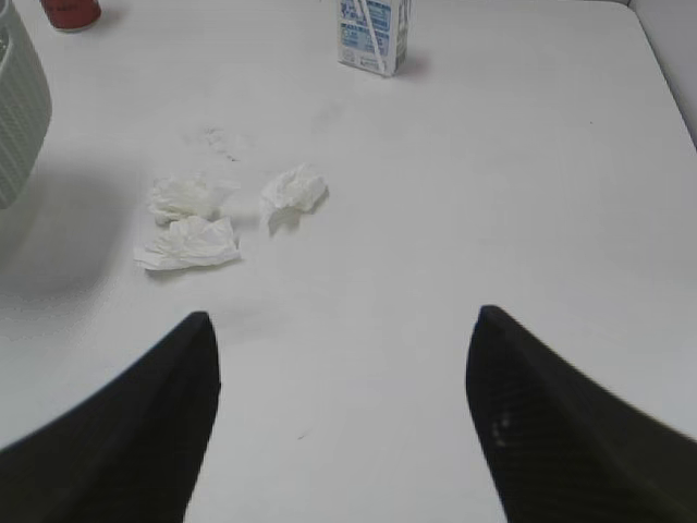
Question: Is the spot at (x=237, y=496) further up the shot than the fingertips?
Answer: no

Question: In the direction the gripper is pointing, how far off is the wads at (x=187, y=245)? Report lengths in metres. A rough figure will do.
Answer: 0.24 m

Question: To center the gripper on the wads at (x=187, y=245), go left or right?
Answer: left

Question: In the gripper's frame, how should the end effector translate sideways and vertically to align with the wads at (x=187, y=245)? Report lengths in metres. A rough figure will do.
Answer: 0.11 m to the left / 0.08 m down

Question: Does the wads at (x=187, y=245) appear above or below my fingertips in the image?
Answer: above

